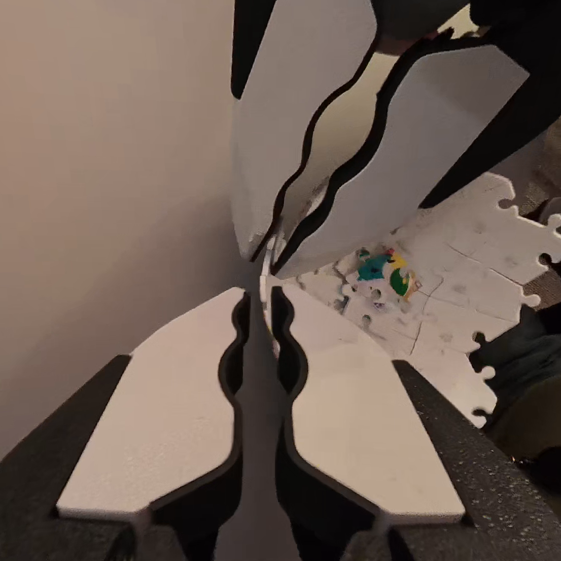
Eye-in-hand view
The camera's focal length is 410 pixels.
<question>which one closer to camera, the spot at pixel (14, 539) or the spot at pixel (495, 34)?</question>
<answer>The spot at pixel (14, 539)</answer>
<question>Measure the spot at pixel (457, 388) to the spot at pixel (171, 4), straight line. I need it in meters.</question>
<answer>0.230 m</answer>
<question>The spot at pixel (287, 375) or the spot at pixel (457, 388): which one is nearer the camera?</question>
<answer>The spot at pixel (287, 375)</answer>
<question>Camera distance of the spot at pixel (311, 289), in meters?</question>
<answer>0.189 m</answer>
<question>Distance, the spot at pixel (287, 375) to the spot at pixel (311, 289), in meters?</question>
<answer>0.090 m</answer>
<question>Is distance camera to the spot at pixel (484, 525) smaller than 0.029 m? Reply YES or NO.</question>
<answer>NO</answer>
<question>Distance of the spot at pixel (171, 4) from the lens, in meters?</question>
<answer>0.215 m</answer>
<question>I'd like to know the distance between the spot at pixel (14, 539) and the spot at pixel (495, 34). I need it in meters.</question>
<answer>0.145 m</answer>
